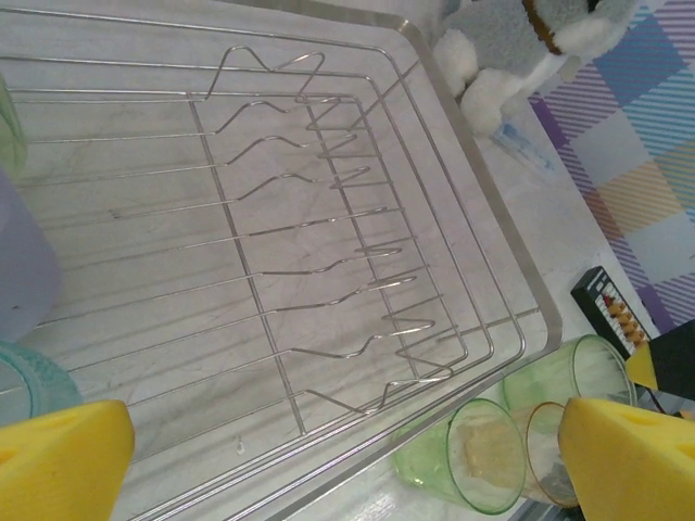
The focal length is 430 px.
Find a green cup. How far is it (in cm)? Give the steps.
Pixel: (467, 460)
Opposite edges: (431, 493), (519, 435)
Size in the image = √((519 − 431)² + (493 − 435)²) = 105 px
Physical size ≈ 7.5 cm
Distance from the camera = focal length × physical size / size in the image = 430 × 7.5 / 105 = 30.7 cm
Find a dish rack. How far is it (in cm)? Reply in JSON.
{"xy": [268, 216], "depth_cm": 36.5}
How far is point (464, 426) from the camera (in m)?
0.308
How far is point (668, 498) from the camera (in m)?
0.064
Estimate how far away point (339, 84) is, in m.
0.468
